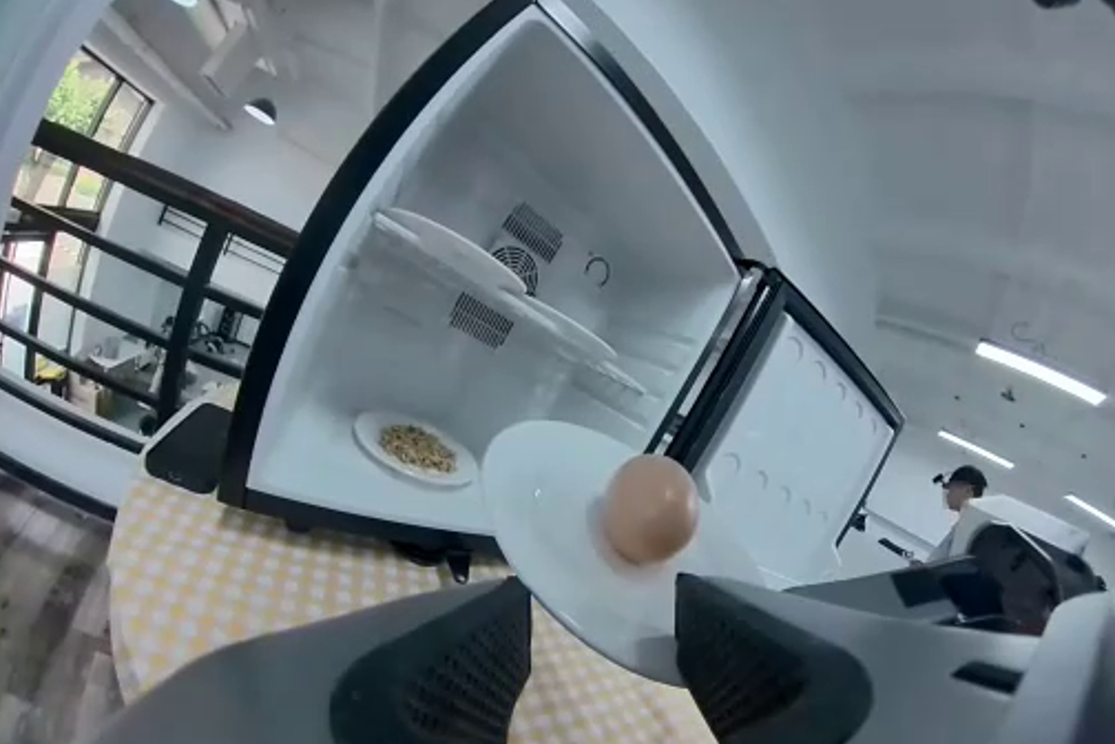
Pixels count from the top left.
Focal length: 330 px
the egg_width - 3.6 cm.
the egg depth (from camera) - 11.8 cm.
